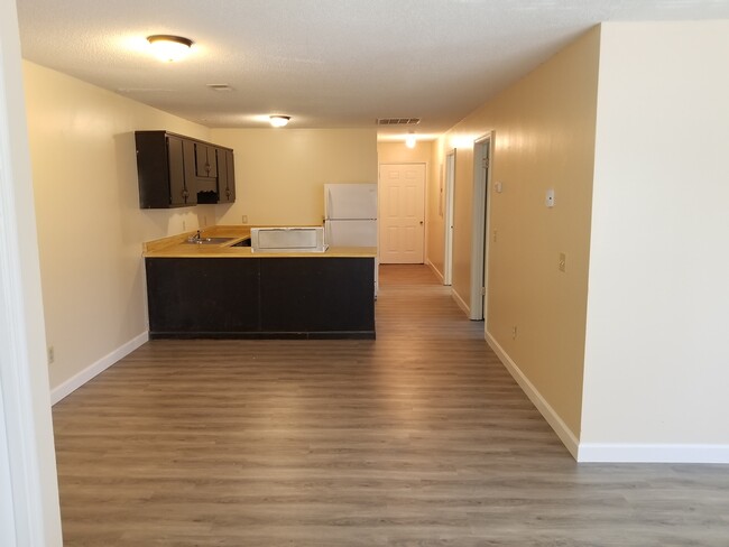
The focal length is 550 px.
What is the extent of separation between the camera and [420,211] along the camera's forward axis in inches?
411

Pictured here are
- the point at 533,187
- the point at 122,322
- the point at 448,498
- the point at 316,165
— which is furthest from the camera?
the point at 316,165

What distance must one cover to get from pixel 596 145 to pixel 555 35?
64 cm

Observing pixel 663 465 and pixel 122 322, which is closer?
pixel 663 465

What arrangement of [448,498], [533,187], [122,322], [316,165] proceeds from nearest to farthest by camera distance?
[448,498] < [533,187] < [122,322] < [316,165]

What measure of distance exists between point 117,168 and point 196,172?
1219 millimetres

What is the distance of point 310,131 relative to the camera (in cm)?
746

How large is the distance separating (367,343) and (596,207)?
2949 millimetres

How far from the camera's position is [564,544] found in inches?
89.8

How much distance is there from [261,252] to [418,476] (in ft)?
10.4

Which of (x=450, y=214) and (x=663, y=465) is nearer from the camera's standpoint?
(x=663, y=465)

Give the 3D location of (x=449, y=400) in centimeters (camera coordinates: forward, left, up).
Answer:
(387, -60, -90)

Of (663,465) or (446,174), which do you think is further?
(446,174)

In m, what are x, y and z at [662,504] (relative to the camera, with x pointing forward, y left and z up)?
(2.57, -1.40, -1.09)

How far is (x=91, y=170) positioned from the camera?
426 cm

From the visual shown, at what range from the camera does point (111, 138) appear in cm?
461

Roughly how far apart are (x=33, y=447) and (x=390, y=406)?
267 centimetres

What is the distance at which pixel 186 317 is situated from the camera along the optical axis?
17.9ft

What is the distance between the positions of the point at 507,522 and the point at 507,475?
16.5 inches

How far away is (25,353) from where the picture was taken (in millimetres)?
1295

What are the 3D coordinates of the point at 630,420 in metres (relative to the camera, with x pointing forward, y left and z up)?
(2.97, -1.45, -0.80)

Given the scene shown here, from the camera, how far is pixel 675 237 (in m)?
2.81

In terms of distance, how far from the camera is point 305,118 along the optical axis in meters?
6.32
